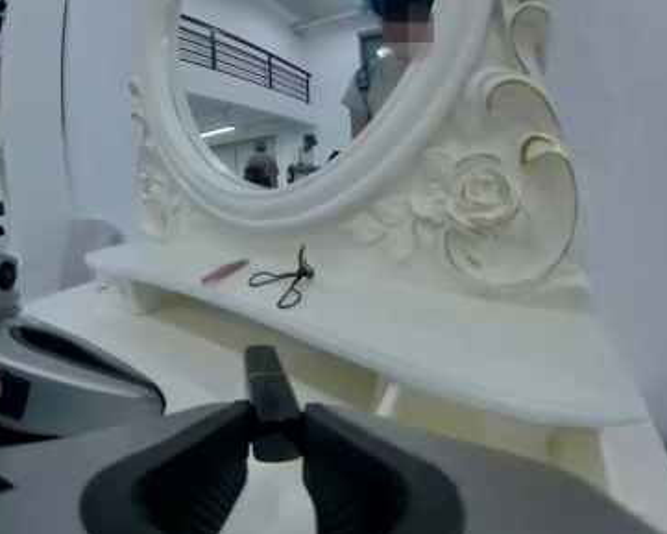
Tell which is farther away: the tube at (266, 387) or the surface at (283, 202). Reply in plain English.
The surface at (283, 202) lies farther out.
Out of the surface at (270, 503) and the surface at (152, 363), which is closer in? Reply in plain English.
Should be the surface at (270, 503).
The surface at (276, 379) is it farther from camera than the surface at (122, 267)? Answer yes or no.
no
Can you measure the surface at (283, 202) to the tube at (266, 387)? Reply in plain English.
Looks like 9.3 in.
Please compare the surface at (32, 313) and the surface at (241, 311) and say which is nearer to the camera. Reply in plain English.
It's the surface at (241, 311).
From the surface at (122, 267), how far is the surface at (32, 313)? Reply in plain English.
About 11.4 in apart.
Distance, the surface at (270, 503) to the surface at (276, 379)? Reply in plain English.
About 4.7 in apart.
